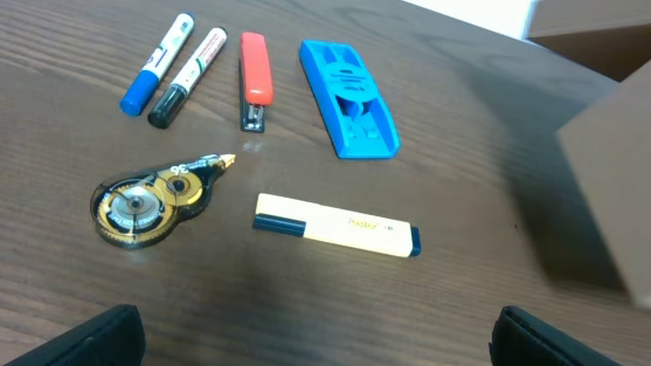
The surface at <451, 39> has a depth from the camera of 53 centimeters.
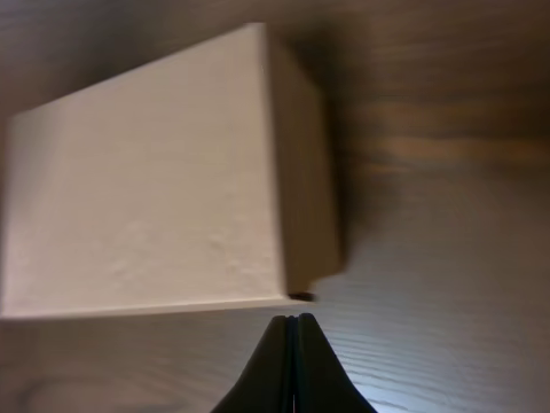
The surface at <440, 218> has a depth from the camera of 23 centimeters.
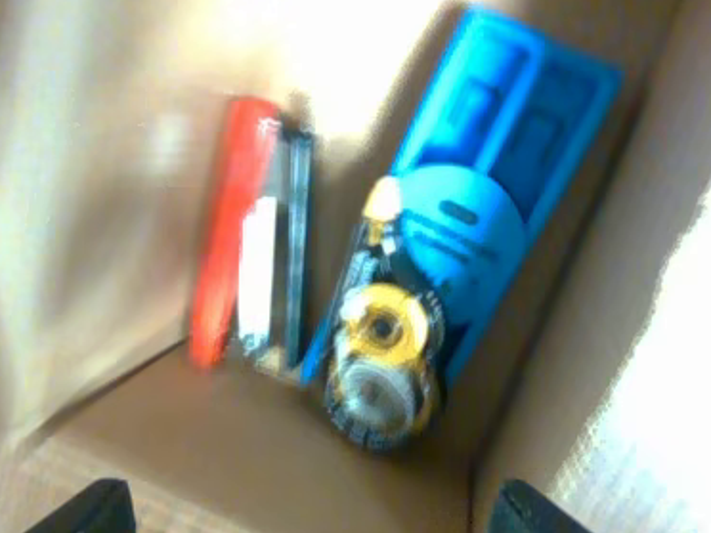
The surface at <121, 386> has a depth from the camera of 21 centimeters.
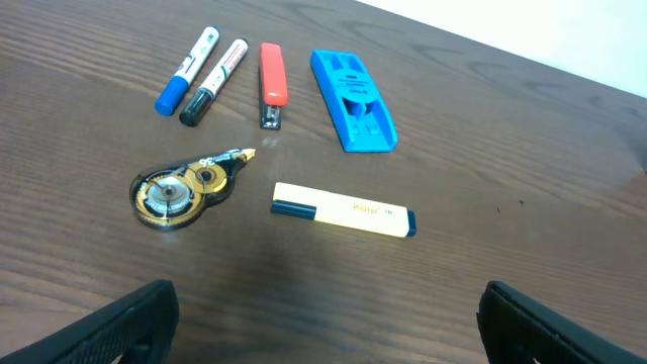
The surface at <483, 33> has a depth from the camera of 58 centimeters.
